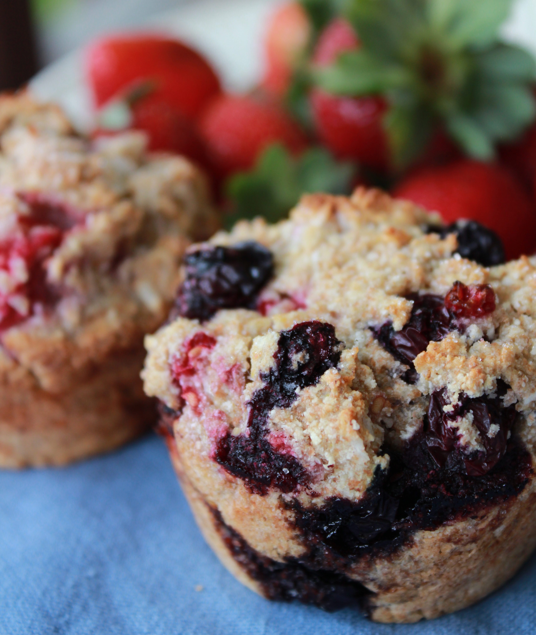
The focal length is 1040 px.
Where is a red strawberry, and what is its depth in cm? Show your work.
Location: (347, 112)
Edge pixels: (326, 27), (364, 164)
Apparent size = sqrt((364 - 326)^2 + (164 - 27)^2) = 142 px
True size ≈ 3.4 cm
Distance from the camera = focal length * true size / apparent size = 1040 * 3.4 / 142 = 24.9 cm
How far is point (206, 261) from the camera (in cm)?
18.1
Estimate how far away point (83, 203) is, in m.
0.20
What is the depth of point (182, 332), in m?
0.17
